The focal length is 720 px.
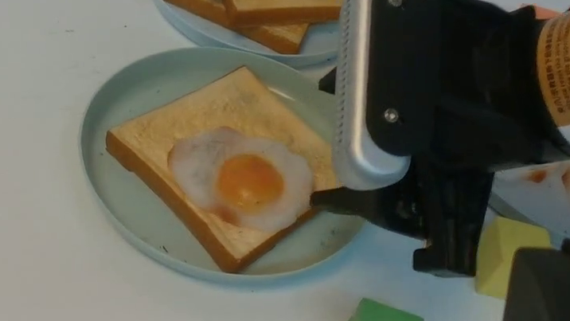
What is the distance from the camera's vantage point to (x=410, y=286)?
0.432 meters

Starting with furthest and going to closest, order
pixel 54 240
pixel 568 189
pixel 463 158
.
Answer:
pixel 568 189, pixel 54 240, pixel 463 158

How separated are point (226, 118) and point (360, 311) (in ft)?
0.500

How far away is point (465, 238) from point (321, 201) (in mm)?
95

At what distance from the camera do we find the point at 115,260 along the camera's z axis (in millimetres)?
389

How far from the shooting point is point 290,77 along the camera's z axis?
1.649 ft

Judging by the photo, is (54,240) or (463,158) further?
(54,240)

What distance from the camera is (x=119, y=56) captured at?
0.496 m

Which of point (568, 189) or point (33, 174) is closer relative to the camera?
point (33, 174)

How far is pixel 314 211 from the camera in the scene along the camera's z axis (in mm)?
433

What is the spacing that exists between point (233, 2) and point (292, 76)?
0.228ft

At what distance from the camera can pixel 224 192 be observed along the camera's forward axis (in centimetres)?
40.9

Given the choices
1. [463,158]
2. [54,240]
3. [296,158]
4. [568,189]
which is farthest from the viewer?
[568,189]

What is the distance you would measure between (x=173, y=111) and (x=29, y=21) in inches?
5.48

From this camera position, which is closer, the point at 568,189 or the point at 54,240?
the point at 54,240

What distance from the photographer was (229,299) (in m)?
0.392

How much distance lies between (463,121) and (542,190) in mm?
297

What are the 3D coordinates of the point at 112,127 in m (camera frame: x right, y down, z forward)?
(-0.102, -0.019, 0.423)

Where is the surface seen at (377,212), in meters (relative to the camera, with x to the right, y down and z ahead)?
(0.041, 0.023, 0.320)

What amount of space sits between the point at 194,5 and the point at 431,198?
319mm

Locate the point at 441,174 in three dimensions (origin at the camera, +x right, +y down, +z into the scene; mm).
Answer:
(56, 5, 259)

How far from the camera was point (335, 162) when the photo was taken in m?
0.234

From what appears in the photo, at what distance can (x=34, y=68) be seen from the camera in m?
0.468
